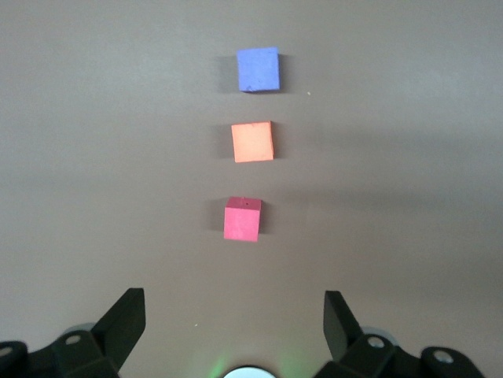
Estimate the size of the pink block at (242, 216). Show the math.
Actual size ≈ 7.7 cm
Opposite edges: (240, 239), (244, 198)
Size in pixels = √((244 - 240)² + (239 - 198)²) = 41 px
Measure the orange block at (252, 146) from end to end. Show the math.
Actual size ≈ 6.1 cm
Opposite edges: (251, 122), (254, 161)
Size in pixels = √((254 - 251)² + (161 - 122)²) = 39 px
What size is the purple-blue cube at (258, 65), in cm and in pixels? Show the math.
Actual size ≈ 6.0 cm
Opposite edges: (257, 48), (260, 90)
Size in pixels = √((260 - 257)² + (90 - 48)²) = 42 px
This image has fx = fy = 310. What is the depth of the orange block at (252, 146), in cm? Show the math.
Distance from the camera = focal length × actual size / size in pixels = 310 × 6.1 / 39 = 48.5 cm
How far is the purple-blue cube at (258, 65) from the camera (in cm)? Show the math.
Distance from the camera = focal length × actual size / size in pixels = 310 × 6.0 / 42 = 44.3 cm
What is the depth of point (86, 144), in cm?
56.3
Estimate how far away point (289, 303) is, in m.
0.634
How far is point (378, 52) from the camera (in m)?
0.489
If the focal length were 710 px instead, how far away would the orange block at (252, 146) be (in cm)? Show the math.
Distance from the camera = focal length × actual size / size in pixels = 710 × 6.1 / 39 = 111.1 cm
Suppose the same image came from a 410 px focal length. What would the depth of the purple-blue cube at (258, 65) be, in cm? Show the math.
Distance from the camera = focal length × actual size / size in pixels = 410 × 6.0 / 42 = 58.6 cm
